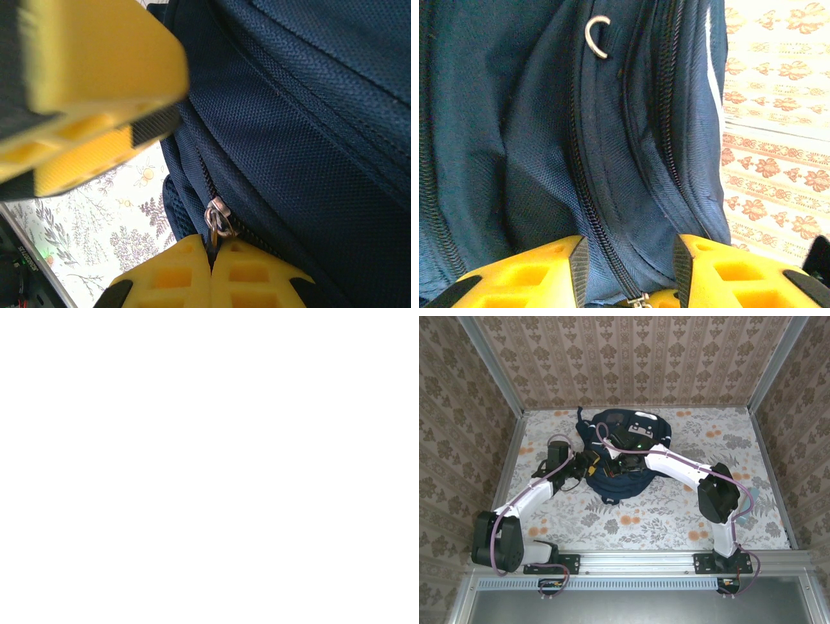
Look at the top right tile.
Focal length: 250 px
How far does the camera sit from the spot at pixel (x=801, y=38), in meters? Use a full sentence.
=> In this image, the depth of the spot at pixel (x=801, y=38) is roughly 0.475m.
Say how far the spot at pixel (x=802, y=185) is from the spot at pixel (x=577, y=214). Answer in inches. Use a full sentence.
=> Taking depth into account, the spot at pixel (x=802, y=185) and the spot at pixel (x=577, y=214) are 32.4in apart.
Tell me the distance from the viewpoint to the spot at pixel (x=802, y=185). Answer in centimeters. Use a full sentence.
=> From where the picture was taken, the spot at pixel (x=802, y=185) is about 72.4cm away.
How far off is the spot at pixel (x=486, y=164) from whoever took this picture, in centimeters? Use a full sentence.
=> The range from the camera to the spot at pixel (x=486, y=164) is 9.9cm.
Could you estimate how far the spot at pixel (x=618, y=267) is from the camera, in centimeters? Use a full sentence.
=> In camera coordinates, the spot at pixel (x=618, y=267) has a depth of 10.8cm.
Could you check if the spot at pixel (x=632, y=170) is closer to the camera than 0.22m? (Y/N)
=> Y
